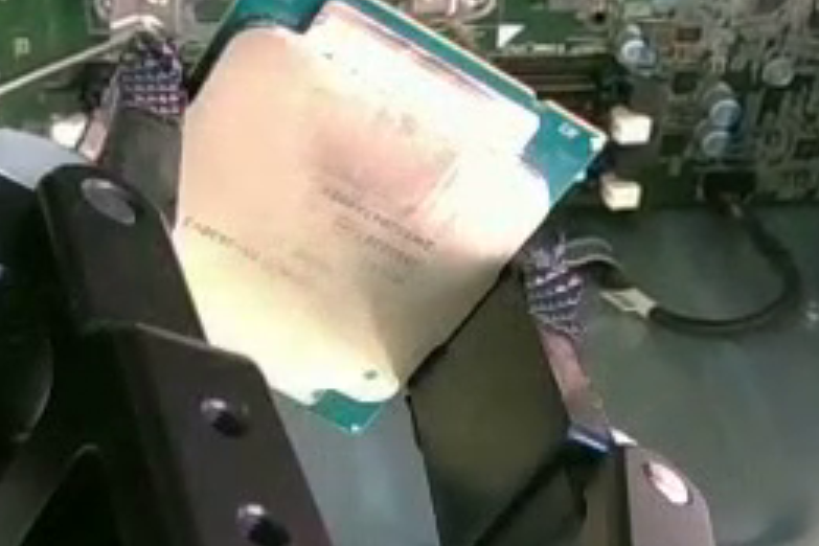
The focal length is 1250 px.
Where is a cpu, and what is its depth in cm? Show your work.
Location: (362, 192)
Edge pixels: (187, 110), (489, 290)
Apparent span = √((489 - 187)² + (290 - 110)²) = 352 px
Actual span ≈ 4.1 cm
Depth = focal length × actual span / apparent span = 1250 × 4.1 / 352 = 14.6 cm
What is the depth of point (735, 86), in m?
0.332
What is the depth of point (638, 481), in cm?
11.7
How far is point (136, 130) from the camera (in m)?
0.129
